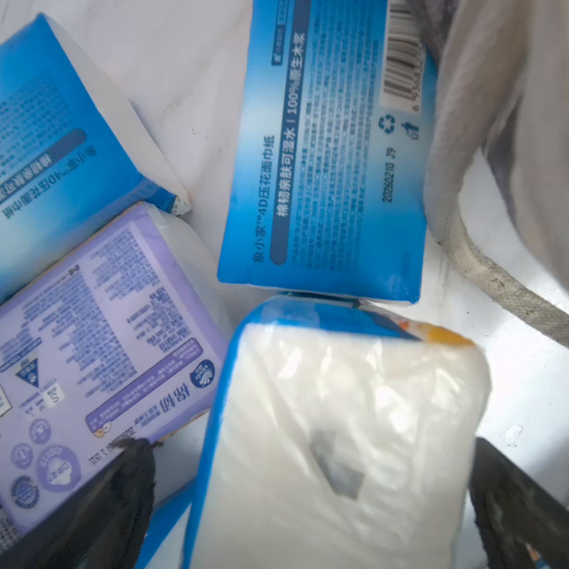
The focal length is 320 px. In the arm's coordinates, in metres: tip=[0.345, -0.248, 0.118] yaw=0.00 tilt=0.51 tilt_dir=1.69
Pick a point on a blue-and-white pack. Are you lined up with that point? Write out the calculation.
Blue-and-white pack: pixel (26, 155)
Spot straight below the gripper: (317, 412)
Offset right in the image ≈ -0.131 m
Offset up in the image ≈ 0.105 m
Image right, in the arm's axes = (cos(yaw), sin(yaw)) = (cos(0.00), sin(0.00)) = (1.000, 0.000)
Image up, in the arm's axes = (-sin(yaw), cos(yaw)) = (0.000, 1.000)
Move = offset right · image right + offset up · image up = -0.131 · (1.000, 0.000) + 0.105 · (0.000, 1.000) = (-0.131, 0.105) m
Target = tip + move = (0.345, -0.248) + (-0.131, 0.105) = (0.214, -0.143) m
Distance to move = √((-0.131)² + 0.105²) = 0.168 m
Lined up (within 0.02 m)? 0.168 ≥ 0.02, so no
